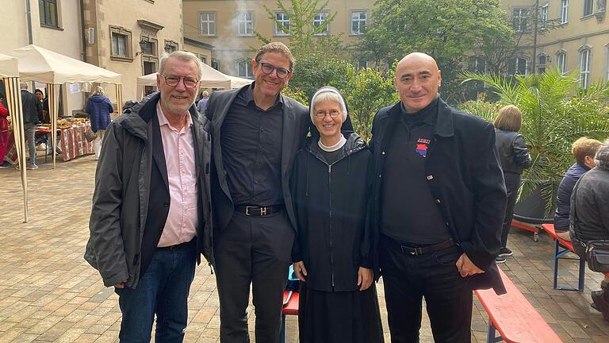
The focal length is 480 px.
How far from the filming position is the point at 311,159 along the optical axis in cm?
282

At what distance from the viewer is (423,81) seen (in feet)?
8.56

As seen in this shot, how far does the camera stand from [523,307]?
10.2 ft

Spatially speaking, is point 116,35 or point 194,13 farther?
point 194,13

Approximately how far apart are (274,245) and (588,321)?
3.14 m

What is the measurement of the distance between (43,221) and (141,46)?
16.7 meters

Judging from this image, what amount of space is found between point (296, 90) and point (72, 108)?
33.0ft

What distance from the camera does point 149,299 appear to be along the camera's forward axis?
103 inches

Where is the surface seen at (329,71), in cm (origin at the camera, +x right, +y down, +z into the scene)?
(77, -309, 1466)

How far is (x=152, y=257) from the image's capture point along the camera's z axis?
2596mm

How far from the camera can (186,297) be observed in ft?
9.57

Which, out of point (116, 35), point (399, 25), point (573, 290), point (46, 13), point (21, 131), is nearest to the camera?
point (573, 290)

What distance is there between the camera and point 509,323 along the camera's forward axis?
2.91m

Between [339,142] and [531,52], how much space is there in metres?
37.7

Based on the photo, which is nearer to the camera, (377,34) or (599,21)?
(599,21)

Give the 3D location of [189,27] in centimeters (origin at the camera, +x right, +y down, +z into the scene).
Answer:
(-976, -1225, 4047)

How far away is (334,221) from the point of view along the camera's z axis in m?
2.77

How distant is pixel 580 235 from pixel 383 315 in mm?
1825

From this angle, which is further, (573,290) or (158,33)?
(158,33)

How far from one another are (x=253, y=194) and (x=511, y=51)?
3594cm

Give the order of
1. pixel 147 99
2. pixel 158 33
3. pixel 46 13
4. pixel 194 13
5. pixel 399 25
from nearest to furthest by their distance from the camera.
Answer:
pixel 147 99 → pixel 46 13 → pixel 158 33 → pixel 399 25 → pixel 194 13

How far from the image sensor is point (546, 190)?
669 cm

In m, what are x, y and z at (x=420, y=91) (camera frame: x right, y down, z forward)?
(0.64, -0.44, 2.62)
